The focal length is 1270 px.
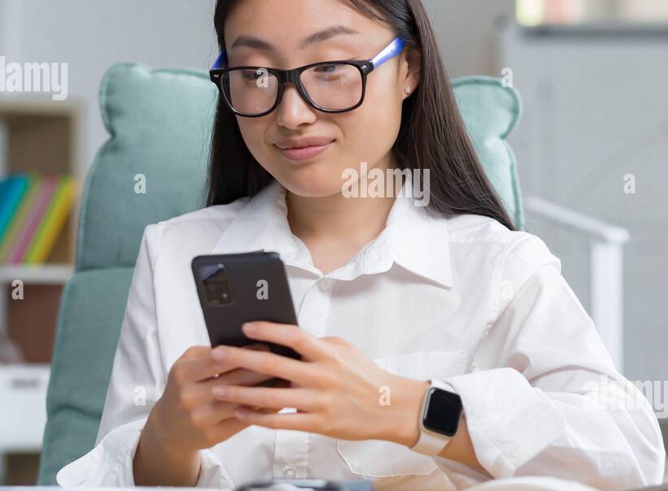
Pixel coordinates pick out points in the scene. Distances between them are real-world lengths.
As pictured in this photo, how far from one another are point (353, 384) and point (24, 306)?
2.66m

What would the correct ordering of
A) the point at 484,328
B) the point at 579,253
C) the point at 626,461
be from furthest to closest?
1. the point at 579,253
2. the point at 484,328
3. the point at 626,461

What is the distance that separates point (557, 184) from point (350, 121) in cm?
296

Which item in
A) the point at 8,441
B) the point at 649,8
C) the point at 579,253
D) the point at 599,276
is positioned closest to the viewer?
the point at 599,276

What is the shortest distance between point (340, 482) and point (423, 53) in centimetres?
62

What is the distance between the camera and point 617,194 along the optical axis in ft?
13.4

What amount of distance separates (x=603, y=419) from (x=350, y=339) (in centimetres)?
31

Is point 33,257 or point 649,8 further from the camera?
point 649,8

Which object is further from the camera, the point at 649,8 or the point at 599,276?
the point at 649,8

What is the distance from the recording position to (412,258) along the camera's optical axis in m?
1.30

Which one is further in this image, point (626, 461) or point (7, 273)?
point (7, 273)

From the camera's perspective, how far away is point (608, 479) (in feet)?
3.51

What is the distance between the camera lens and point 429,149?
1.40 meters

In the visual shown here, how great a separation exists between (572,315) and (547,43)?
3040 millimetres

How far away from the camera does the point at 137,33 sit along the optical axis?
97.8 inches

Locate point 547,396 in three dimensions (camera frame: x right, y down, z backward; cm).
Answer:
(18, 13, -109)

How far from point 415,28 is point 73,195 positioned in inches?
81.8

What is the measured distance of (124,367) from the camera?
1.32 meters

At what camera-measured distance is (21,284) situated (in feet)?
11.1

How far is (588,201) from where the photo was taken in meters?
4.09

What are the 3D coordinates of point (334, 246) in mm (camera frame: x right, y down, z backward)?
(0, 1, -1369)

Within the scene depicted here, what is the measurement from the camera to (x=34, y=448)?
128 inches

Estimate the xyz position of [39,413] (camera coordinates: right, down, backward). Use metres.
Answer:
(-0.75, 0.43, -3.26)
